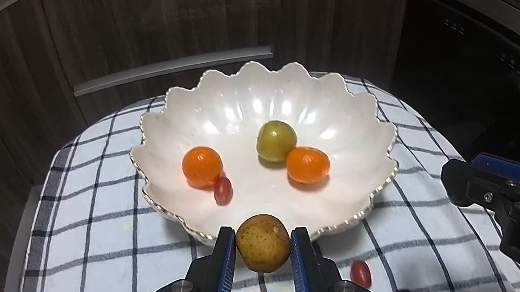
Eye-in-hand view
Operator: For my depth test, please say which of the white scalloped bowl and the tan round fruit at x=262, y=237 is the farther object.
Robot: the white scalloped bowl
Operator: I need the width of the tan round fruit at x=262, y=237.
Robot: 2.2cm
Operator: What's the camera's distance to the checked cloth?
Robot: 25.9cm
